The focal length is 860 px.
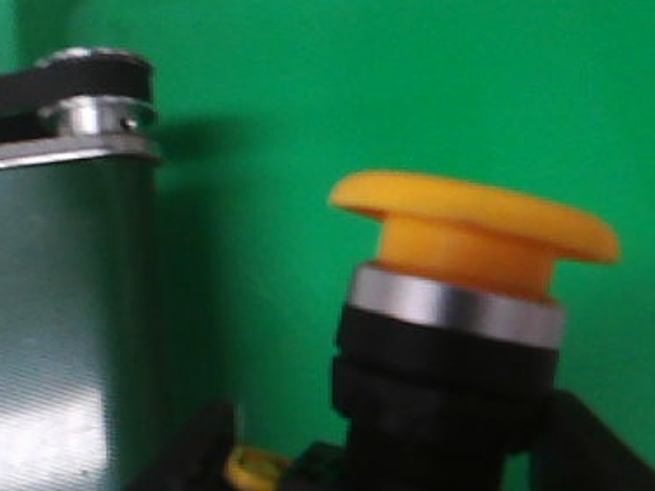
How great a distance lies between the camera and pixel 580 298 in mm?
276

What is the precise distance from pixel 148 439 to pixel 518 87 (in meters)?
0.171

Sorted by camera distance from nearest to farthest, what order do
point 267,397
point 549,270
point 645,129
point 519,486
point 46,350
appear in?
point 519,486
point 549,270
point 46,350
point 267,397
point 645,129

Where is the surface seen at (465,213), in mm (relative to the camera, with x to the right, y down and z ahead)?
(17, -4, 102)

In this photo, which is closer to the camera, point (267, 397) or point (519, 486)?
point (519, 486)

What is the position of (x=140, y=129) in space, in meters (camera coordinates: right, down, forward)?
(-0.045, -0.028, 0.212)

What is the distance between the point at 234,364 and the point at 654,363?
0.134 meters

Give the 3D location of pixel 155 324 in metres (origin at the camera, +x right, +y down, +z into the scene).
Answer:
(-0.040, 0.018, 0.204)

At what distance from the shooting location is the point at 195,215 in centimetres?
27.1

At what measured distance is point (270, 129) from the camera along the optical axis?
0.278 metres

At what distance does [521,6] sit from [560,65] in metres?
0.025

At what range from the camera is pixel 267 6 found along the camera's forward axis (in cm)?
28.6

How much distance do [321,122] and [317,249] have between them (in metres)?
0.042

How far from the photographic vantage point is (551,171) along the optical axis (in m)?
0.285

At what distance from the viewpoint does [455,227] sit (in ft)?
0.342

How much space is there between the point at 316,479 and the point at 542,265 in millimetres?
38

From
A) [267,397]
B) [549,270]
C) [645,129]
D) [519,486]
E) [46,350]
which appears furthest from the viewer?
[645,129]

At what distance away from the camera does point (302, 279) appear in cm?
27.0

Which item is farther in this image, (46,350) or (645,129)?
(645,129)

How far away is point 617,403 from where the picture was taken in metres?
0.269

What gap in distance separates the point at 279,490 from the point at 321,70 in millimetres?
206

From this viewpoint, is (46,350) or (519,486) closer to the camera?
(519,486)

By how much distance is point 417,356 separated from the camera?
10.0 centimetres
